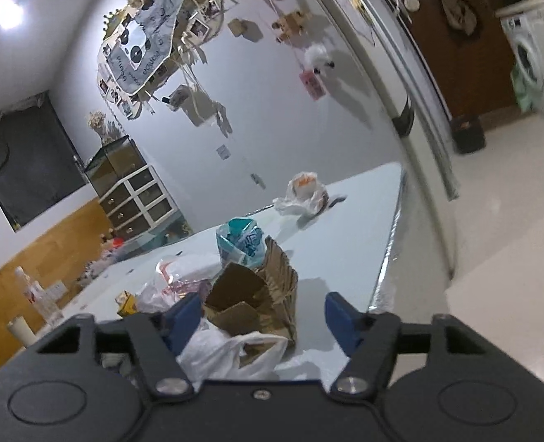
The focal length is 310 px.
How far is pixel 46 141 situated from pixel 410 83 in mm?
2305

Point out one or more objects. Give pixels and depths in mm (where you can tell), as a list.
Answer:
- white bag (225, 352): 188 mm
- cardboard box (254, 299)
- tiled floor (506, 245): 1070 mm

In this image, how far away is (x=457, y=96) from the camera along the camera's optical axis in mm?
2367

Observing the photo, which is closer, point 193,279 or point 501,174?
point 193,279

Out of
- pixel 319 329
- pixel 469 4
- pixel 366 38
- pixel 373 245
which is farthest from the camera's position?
pixel 469 4

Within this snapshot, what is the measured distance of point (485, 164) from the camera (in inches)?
68.00

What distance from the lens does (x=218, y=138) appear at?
125.8cm

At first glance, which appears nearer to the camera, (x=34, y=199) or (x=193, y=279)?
(x=193, y=279)

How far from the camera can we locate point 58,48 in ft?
4.253

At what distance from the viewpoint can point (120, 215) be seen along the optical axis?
4.934ft

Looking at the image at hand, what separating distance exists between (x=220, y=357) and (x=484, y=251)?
1.370 metres

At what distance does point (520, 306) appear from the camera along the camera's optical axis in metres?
0.792

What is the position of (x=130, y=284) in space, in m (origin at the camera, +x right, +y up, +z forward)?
(-0.361, -0.162, 0.716)

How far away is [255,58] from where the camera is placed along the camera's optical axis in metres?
0.991

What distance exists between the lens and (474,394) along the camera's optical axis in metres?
0.046

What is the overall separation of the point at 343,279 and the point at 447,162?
1850 millimetres

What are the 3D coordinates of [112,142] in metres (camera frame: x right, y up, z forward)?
(-0.823, 0.406, 1.401)

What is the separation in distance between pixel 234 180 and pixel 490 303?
117.6 cm
